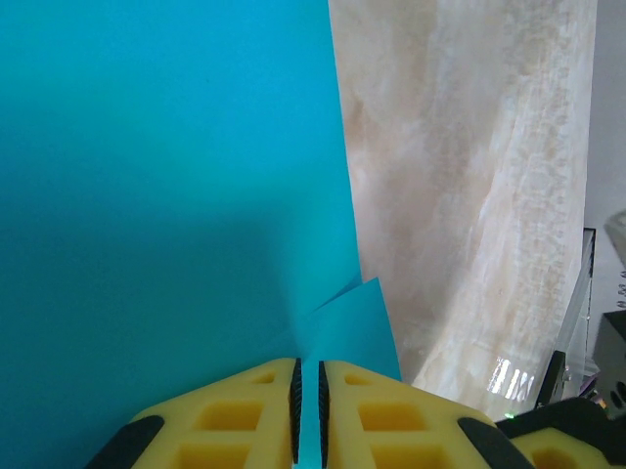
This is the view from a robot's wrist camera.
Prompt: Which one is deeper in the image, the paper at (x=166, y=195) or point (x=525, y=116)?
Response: Point (x=525, y=116).

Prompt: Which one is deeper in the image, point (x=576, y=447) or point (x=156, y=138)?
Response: Point (x=576, y=447).

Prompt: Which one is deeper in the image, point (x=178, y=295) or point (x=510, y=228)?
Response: Point (x=510, y=228).

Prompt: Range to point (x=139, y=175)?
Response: Approximately 2.4 inches.

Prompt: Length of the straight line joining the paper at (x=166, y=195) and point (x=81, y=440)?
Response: Approximately 1.6 inches.

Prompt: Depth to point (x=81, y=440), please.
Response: Approximately 2.4 inches.

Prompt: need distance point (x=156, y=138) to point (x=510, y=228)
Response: Approximately 8.8 inches.

